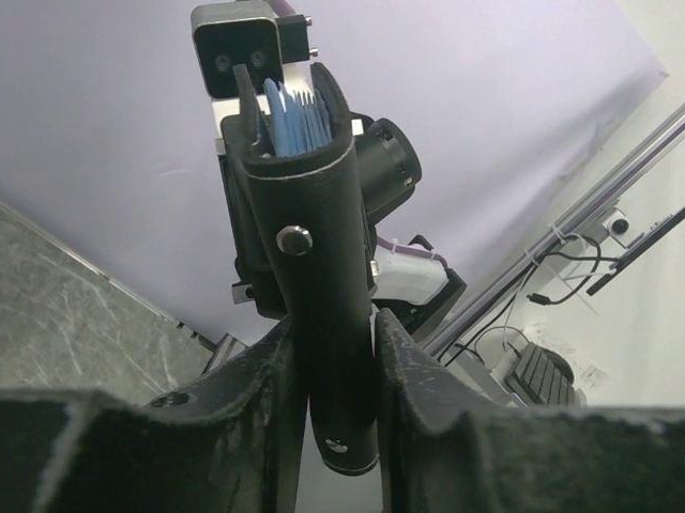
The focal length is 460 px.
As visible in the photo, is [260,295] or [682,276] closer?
[260,295]

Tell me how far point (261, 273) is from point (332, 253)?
0.139m

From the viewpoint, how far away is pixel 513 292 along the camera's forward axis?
775 mm

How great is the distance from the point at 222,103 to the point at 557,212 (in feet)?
2.398

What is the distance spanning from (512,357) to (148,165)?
2.276ft

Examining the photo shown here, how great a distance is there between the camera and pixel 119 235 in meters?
0.823

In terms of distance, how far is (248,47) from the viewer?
23.5cm

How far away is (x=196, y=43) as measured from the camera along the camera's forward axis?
0.225 m

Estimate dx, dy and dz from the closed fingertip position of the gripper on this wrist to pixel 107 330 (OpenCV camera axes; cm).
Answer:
(-35.1, 9.3, 55.3)

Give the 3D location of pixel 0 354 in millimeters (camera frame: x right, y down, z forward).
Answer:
(-410, 118, 566)

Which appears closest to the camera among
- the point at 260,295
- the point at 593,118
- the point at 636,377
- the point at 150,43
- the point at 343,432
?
the point at 343,432

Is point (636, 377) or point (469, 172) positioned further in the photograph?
point (636, 377)

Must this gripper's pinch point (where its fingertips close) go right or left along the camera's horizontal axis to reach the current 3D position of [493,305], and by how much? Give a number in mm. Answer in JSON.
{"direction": "right", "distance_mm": 260}

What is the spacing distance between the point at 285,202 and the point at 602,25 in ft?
2.753

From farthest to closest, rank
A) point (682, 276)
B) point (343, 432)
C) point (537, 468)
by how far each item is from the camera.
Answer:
point (682, 276), point (343, 432), point (537, 468)

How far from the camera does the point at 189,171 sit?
77.1 cm

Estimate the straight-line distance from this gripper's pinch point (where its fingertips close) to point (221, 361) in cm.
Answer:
71.5

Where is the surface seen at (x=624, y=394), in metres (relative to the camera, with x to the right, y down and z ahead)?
(0.708, 0.348, 1.117)

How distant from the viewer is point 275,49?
23.9 centimetres

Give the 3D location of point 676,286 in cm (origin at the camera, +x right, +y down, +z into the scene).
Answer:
(74.8, 6.8, 99.1)

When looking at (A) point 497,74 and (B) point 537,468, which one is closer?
(B) point 537,468

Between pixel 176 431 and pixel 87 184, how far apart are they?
86.4 centimetres

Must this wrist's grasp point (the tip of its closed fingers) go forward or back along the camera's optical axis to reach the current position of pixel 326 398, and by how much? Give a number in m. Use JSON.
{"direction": "back", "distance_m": 0.023}

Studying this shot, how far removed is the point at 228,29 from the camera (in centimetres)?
22.5

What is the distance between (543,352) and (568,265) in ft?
1.013

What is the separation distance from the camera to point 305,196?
0.301 feet

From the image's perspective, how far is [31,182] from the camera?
0.795 metres
